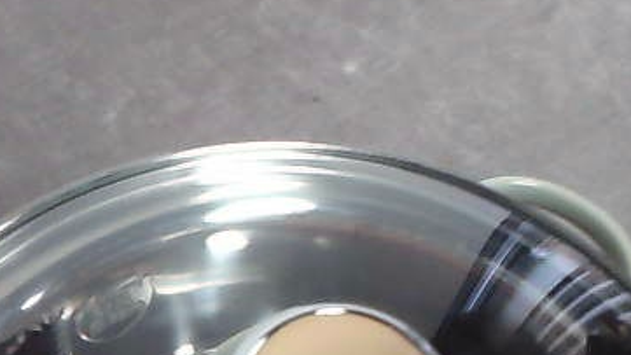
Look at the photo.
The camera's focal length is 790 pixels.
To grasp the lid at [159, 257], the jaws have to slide left.
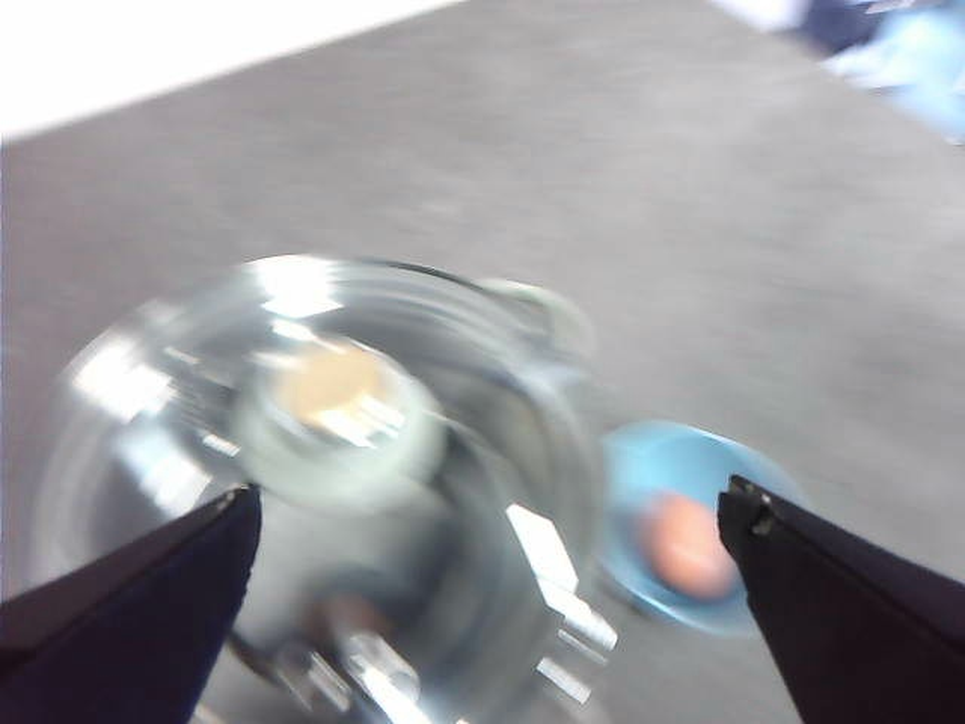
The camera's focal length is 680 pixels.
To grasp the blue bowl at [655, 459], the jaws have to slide right.
